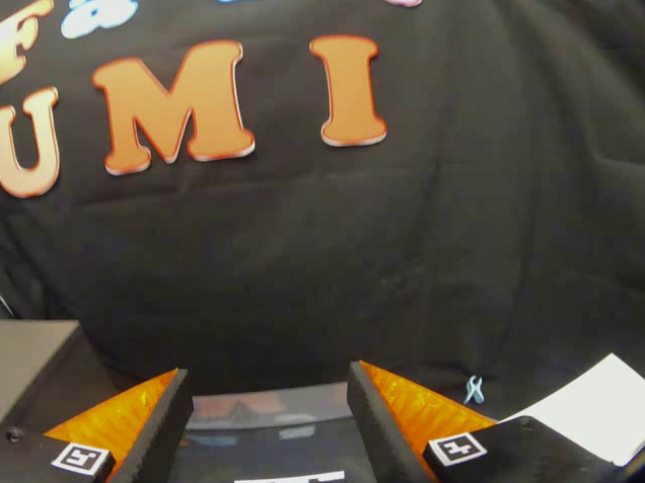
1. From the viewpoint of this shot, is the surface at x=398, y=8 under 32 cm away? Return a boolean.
False
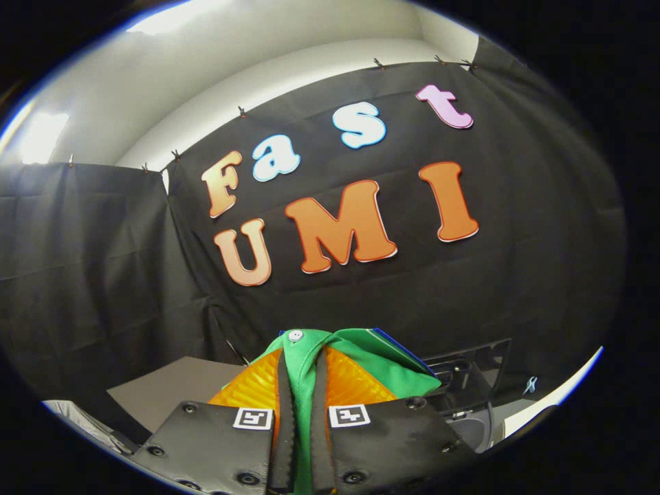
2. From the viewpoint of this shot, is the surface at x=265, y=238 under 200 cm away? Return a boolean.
True
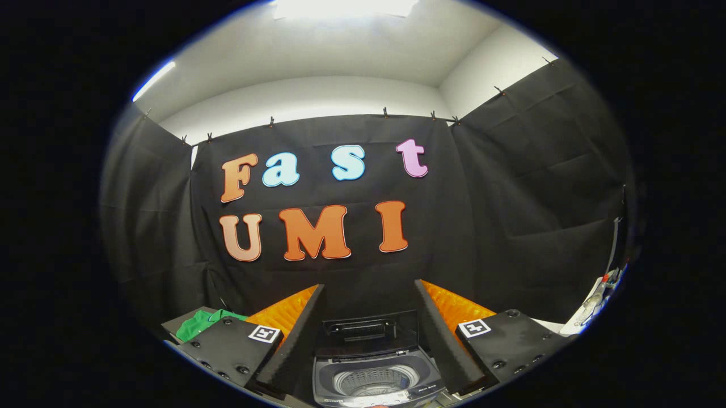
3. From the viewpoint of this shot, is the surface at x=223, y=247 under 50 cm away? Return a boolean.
False
